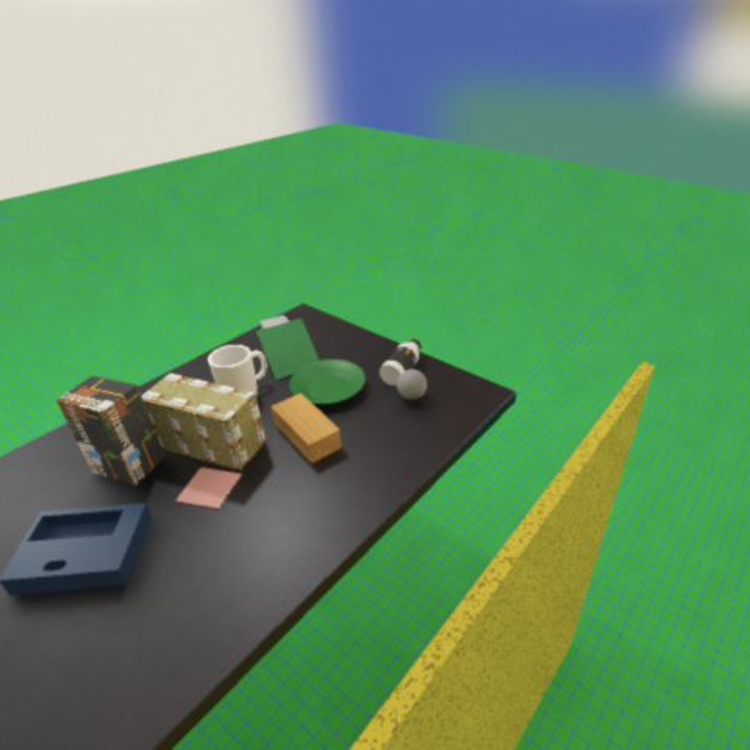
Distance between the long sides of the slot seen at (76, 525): 0.044 meters
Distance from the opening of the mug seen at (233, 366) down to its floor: 0.087 meters
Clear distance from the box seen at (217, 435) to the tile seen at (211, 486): 0.009 meters
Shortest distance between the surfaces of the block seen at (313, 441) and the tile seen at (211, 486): 0.101 meters
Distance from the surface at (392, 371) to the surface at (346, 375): 0.104 meters
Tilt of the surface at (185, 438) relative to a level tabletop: 90°
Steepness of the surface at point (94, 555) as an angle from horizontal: 0°
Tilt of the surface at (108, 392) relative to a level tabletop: 1°
